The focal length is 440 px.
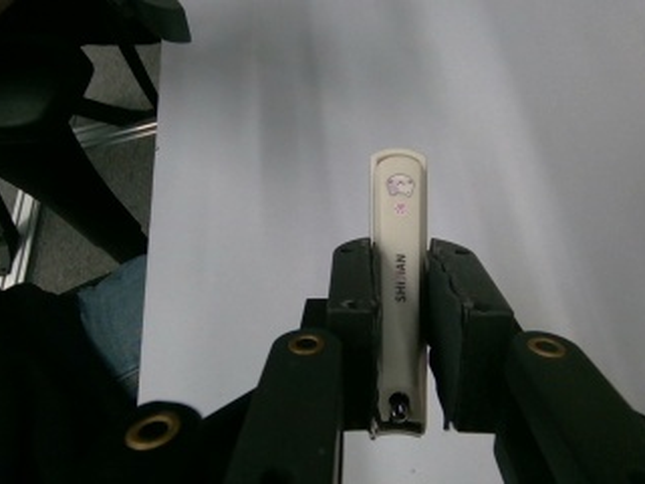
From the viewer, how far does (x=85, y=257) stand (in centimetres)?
103.2

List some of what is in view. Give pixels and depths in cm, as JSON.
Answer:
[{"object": "cream nail clipper", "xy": [400, 261], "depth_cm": 8.8}]

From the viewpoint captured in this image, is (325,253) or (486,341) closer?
(486,341)

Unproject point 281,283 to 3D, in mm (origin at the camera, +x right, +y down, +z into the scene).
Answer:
(-21, 22, 234)

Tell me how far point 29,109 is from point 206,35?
126 mm

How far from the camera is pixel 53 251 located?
106.4 centimetres

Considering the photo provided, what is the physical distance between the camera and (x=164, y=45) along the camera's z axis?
1.072ft

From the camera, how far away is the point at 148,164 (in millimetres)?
1108

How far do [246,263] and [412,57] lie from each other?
0.165m

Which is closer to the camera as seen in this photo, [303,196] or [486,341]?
[486,341]

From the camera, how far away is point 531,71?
252 mm

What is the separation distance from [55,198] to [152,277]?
0.225 meters

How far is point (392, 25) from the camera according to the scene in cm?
28.8

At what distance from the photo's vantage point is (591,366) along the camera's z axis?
0.198ft

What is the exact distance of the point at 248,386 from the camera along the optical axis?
215 mm

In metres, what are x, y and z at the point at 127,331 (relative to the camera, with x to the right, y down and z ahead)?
(-0.153, 0.071, 0.359)

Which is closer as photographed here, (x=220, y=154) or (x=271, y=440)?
(x=271, y=440)

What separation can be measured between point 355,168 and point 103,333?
0.251 metres
